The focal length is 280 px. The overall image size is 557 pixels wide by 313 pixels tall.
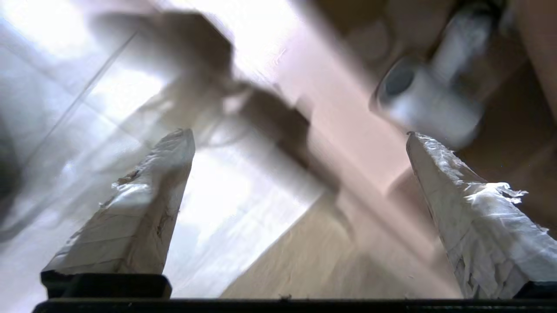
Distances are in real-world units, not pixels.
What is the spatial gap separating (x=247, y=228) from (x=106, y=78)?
0.457 metres

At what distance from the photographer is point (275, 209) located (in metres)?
0.718

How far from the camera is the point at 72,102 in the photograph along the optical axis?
1.736 ft

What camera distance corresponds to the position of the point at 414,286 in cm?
44.4

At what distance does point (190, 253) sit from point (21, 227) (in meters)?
0.372

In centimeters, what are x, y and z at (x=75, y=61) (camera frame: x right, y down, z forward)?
(-36.7, -17.2, 50.3)

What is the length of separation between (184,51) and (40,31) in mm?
236

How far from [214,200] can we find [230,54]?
0.337m

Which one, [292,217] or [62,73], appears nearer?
[62,73]

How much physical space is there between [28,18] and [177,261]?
589mm

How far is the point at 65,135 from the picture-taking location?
55.1 centimetres

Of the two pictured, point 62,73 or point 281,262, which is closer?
point 62,73

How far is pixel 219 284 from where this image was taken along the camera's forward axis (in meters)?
0.789

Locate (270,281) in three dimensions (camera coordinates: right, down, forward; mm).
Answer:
(-20, 310, 699)

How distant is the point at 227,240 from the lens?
0.728 m

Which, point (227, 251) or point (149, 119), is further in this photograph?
point (227, 251)

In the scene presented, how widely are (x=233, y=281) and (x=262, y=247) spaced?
14.2 cm

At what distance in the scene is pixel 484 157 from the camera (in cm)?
36.8

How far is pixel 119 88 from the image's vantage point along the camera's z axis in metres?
0.534

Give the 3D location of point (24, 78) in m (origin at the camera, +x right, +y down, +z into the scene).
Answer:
(-0.456, -0.141, 0.499)

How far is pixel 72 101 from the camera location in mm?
528
